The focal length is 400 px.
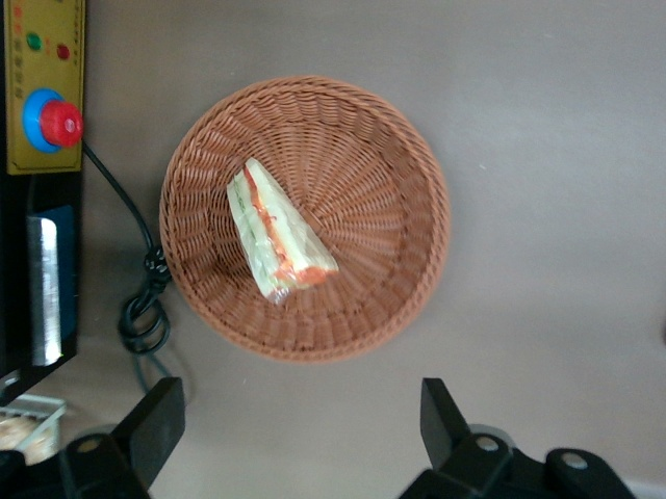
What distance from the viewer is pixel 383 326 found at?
0.431m

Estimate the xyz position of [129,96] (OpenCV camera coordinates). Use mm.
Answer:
(-224, -172, 435)

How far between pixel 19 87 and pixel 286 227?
254mm

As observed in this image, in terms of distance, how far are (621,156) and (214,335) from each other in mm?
507

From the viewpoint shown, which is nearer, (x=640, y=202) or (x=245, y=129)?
(x=245, y=129)

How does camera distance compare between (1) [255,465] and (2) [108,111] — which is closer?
(2) [108,111]

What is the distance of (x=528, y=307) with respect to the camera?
18.74 inches

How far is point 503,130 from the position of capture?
429mm

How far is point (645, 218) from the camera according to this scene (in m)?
0.446

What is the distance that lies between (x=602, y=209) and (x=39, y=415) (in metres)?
0.724

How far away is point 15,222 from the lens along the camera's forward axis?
1.182 feet

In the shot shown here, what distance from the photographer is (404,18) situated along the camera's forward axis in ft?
1.336

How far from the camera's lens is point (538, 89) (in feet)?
1.372

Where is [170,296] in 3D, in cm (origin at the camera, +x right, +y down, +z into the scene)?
(-20.2, 5.1, 49.0)

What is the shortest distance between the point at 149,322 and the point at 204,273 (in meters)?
0.118

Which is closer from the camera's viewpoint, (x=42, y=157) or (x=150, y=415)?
(x=150, y=415)

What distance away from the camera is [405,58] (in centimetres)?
41.6

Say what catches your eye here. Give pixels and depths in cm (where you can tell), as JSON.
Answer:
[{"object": "cable", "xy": [142, 311]}, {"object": "basket", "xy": [407, 199], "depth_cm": 42.8}]
